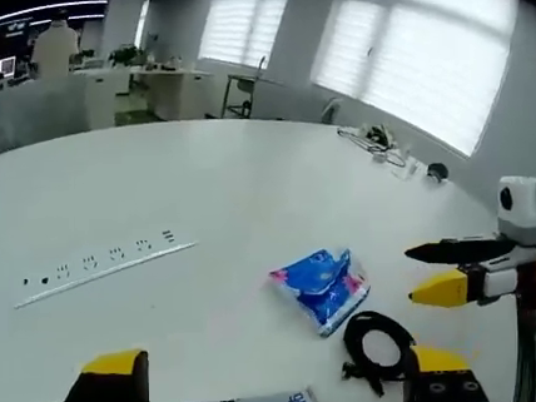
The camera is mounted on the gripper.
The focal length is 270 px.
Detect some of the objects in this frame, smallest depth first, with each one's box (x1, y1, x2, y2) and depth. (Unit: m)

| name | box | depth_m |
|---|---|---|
| black coiled cable | [342, 311, 416, 397] | 0.321 |
| white and blue package | [269, 249, 369, 337] | 0.344 |
| green potted plant | [109, 45, 147, 66] | 2.275 |

